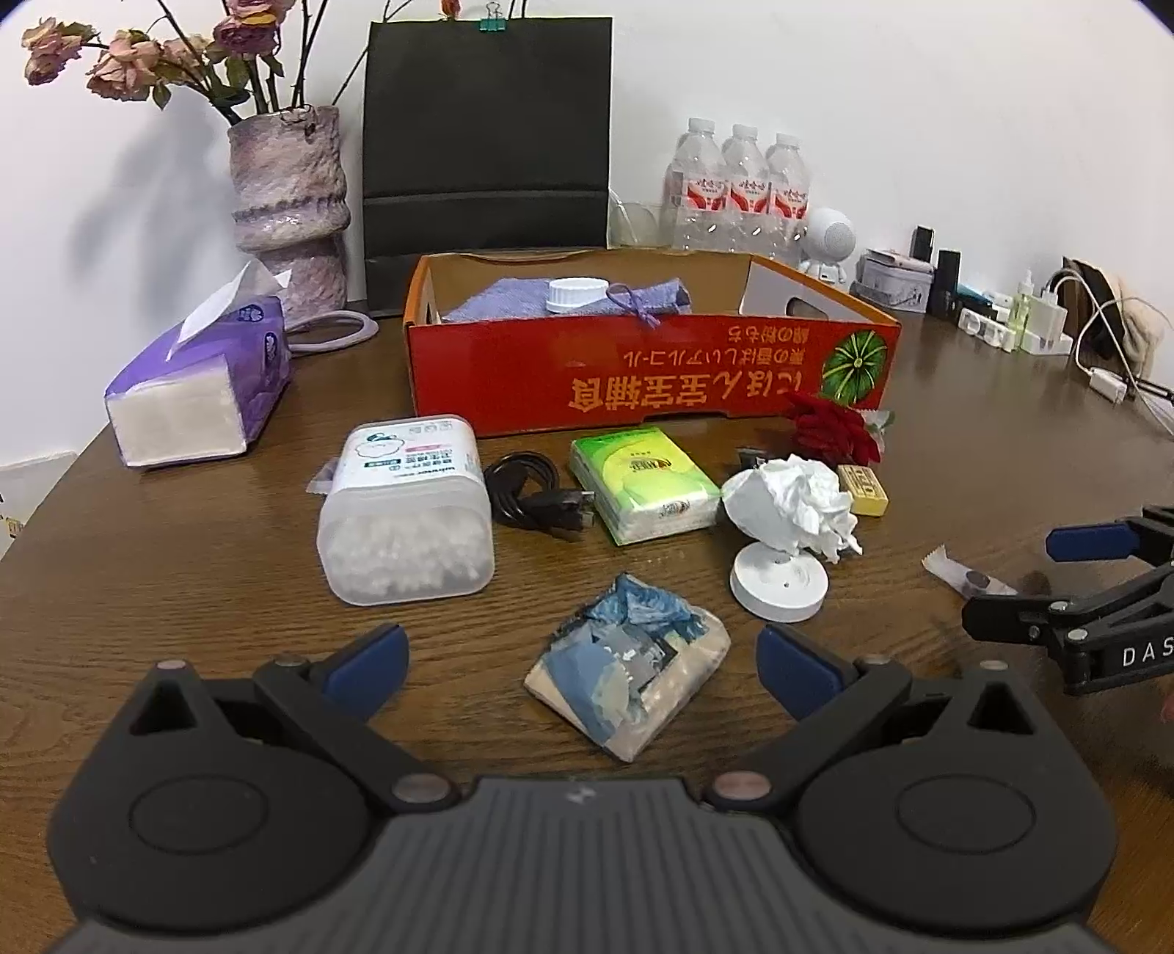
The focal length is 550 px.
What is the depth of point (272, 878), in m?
0.038
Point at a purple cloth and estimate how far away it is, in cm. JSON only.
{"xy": [511, 296], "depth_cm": 34.8}
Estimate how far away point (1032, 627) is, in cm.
15.0
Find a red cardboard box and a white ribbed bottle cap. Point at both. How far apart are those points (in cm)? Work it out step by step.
Red cardboard box: pixel (764, 332), depth ≈ 31.2 cm
White ribbed bottle cap: pixel (569, 293), depth ≈ 31.8 cm
Offset across the image ≈ 12.1 cm
Depth offset = 31.8 - 31.2 = 0.6 cm
Distance = sqrt(offset across the image^2 + depth offset^2) = sqrt(12.1^2 + 0.6^2) = 12.1 cm
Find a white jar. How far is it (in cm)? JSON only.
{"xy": [405, 525], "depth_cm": 19.4}
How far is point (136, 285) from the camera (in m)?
0.522
